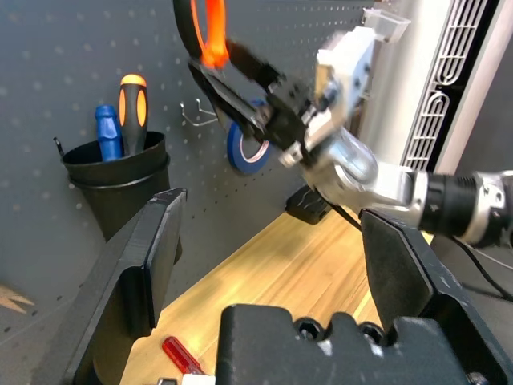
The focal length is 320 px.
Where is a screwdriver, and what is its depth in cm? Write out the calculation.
Pixel: (132, 88)
Endpoints: (119, 115), (147, 115)
Size in the image = 147 - 119 = 28 px
Real size: about 2.4 cm
Depth = focal length * real size / size in the image = 320 * 2.4 / 28 = 27.4 cm
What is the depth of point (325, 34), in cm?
60.4
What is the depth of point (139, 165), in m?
0.244
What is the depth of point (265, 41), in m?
0.475
